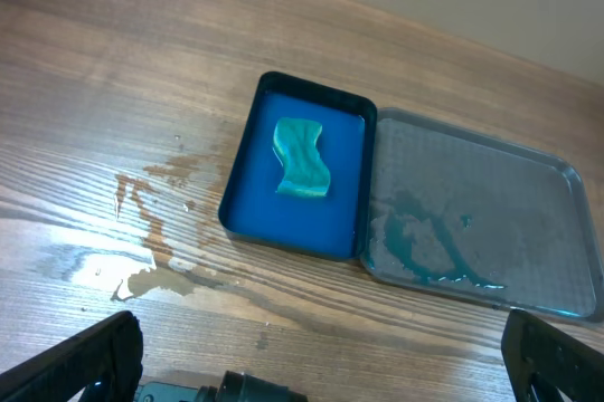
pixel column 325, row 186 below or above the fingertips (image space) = Above
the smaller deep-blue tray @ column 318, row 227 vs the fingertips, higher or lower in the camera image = Higher
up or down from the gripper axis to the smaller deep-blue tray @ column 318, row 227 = Down
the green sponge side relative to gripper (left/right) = Left
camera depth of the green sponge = 48.7 cm
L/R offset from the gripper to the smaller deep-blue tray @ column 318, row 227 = Left: 0.6 cm
